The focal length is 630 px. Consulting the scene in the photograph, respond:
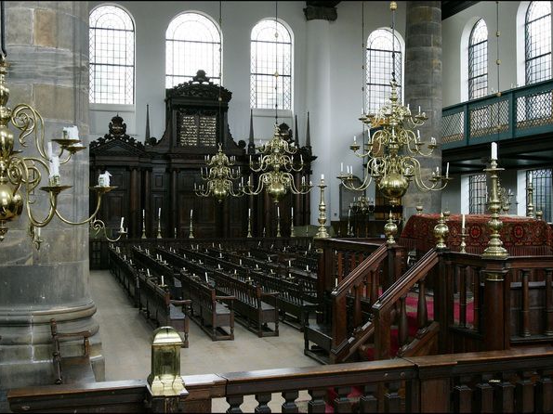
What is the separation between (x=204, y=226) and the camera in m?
22.3

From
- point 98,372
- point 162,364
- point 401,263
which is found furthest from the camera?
point 401,263

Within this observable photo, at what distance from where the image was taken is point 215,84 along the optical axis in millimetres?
22620

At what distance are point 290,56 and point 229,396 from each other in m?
22.3

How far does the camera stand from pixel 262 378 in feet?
11.1

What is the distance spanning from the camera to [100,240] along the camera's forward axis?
19.2 m

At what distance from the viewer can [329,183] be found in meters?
24.0

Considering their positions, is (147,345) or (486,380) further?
(147,345)

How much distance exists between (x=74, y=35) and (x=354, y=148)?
5.60 m

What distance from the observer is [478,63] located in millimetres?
23231

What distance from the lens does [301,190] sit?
2259 centimetres

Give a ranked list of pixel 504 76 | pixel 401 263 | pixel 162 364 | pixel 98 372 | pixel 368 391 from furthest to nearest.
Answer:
pixel 504 76, pixel 401 263, pixel 98 372, pixel 368 391, pixel 162 364

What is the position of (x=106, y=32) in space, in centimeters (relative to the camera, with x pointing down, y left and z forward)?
(-624, 609, 2258)

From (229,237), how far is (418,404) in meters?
18.3

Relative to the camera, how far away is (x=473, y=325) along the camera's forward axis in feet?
18.4

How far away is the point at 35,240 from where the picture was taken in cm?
490

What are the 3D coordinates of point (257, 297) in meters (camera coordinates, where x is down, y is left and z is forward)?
(1.33, 0.27, 9.25)

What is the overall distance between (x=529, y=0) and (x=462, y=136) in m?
5.28

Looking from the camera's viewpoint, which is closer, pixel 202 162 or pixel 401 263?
pixel 401 263

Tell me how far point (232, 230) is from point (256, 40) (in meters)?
7.42

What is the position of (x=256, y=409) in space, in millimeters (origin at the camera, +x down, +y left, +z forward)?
(1109, 106, 3437)

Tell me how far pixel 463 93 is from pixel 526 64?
346 cm

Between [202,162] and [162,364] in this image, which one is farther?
[202,162]
